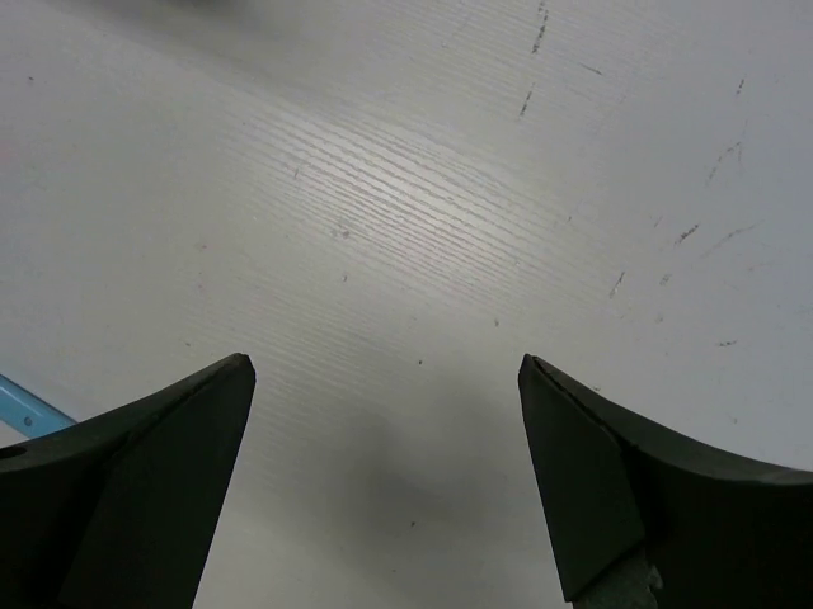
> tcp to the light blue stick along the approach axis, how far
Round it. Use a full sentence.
Along the tool axis, the light blue stick sits beyond the tool tip by 4 cm.
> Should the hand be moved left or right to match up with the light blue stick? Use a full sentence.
To reach the light blue stick, the hand has to go left.
